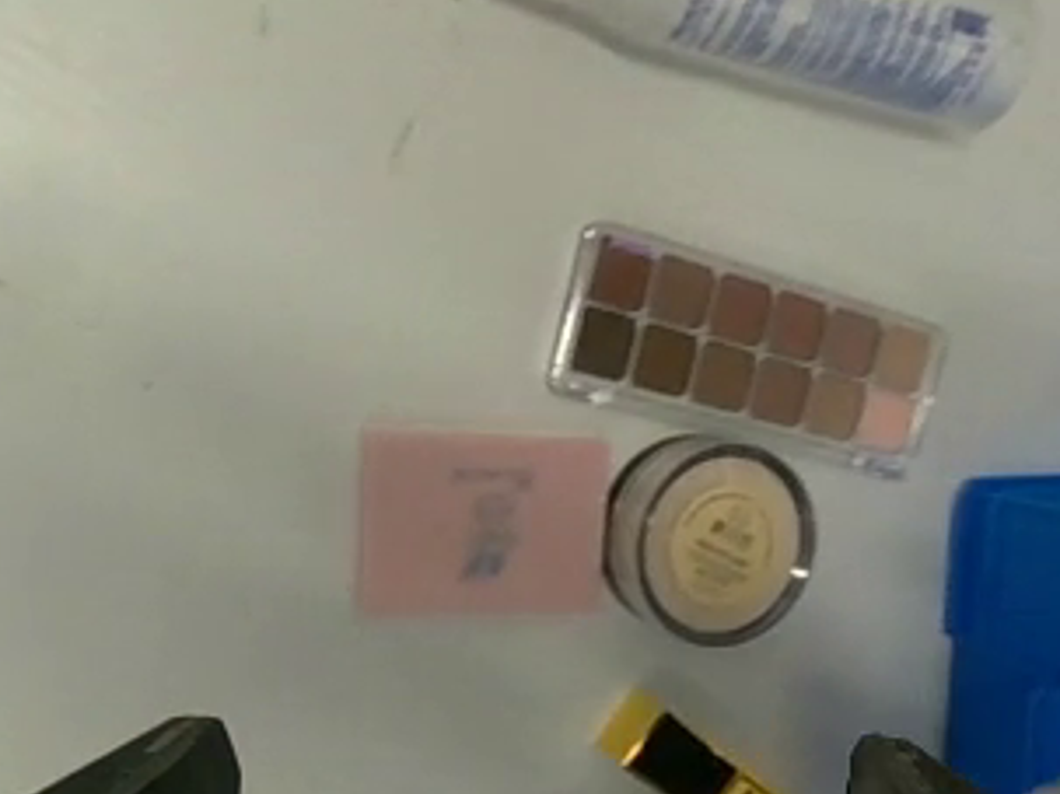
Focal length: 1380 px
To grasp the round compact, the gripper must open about 6.5 cm.
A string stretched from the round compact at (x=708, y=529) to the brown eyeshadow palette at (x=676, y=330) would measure 6.1 cm.
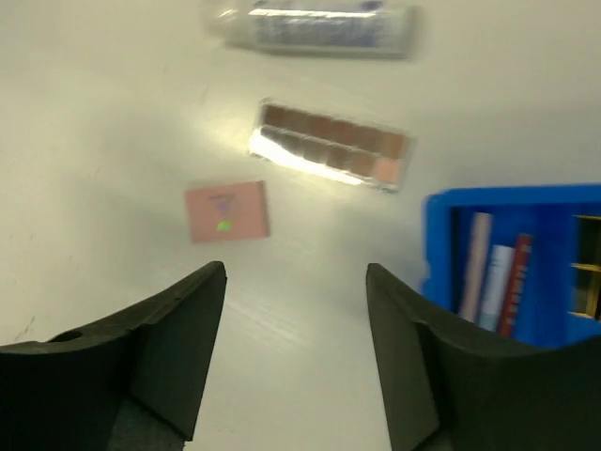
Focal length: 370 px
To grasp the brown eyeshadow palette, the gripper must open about 5.1 cm.
